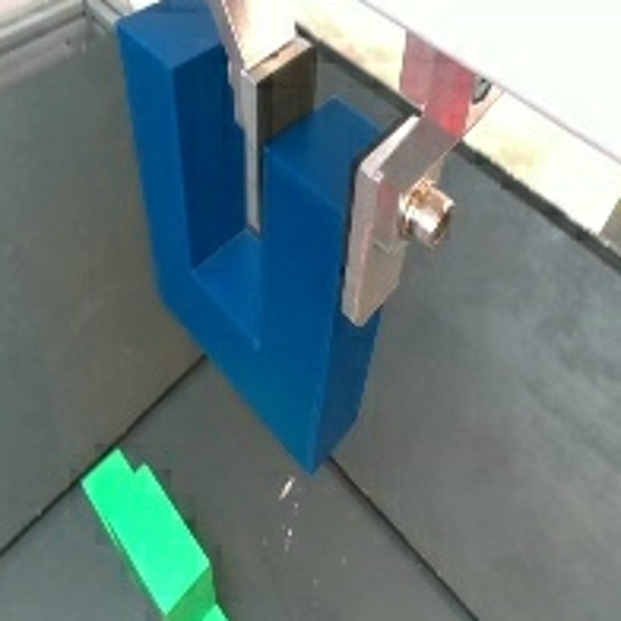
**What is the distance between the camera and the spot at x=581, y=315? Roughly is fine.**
Approx. 0.34m.

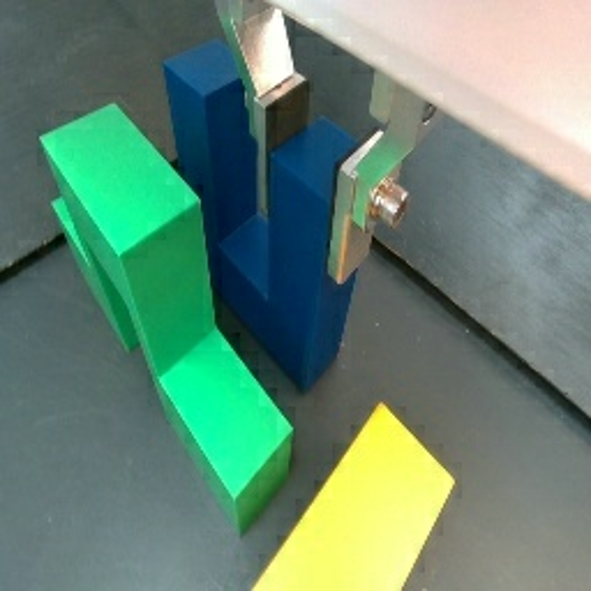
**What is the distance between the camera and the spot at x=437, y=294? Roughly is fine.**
Approx. 0.24m.

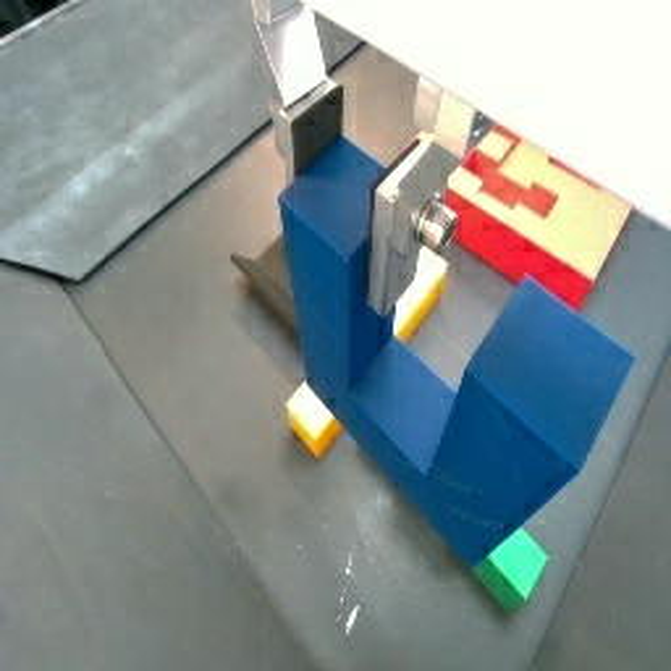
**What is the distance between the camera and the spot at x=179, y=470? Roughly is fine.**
Approx. 0.38m.

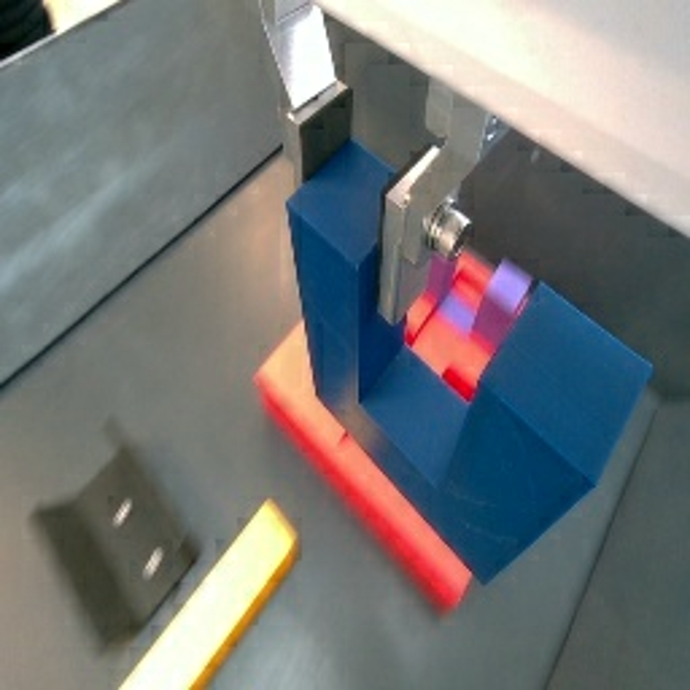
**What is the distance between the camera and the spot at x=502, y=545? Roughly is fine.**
Approx. 0.14m.

